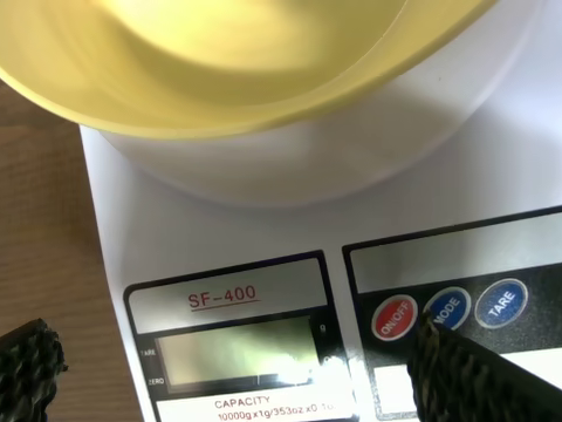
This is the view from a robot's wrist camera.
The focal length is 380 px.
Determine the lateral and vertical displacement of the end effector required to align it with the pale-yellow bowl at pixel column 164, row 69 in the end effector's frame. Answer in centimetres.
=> Left by 1.9 centimetres, up by 6.1 centimetres.
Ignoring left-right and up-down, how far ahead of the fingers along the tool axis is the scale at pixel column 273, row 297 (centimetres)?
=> Approx. 2.4 centimetres.
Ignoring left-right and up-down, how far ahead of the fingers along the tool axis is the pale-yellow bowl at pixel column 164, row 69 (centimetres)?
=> Approx. 4.1 centimetres.
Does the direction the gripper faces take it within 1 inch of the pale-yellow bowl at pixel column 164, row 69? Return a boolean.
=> False
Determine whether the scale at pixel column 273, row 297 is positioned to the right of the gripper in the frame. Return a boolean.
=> True
